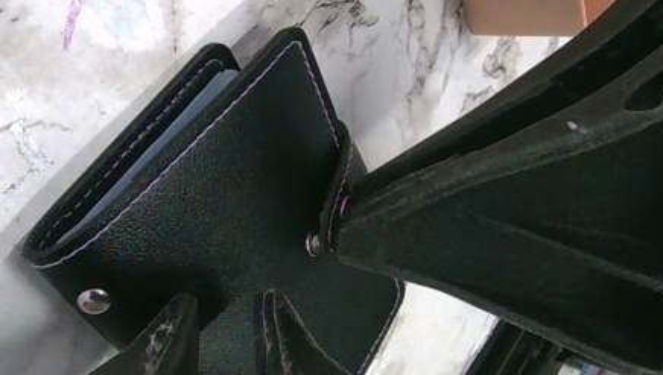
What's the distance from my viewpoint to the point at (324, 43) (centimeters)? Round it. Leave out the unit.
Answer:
19
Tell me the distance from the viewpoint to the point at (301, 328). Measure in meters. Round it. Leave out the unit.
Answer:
0.12
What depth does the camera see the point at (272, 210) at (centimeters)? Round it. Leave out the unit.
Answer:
16
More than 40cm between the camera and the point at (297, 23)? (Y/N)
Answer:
N
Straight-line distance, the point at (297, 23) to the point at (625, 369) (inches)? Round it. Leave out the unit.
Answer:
5
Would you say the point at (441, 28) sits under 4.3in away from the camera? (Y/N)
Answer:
N
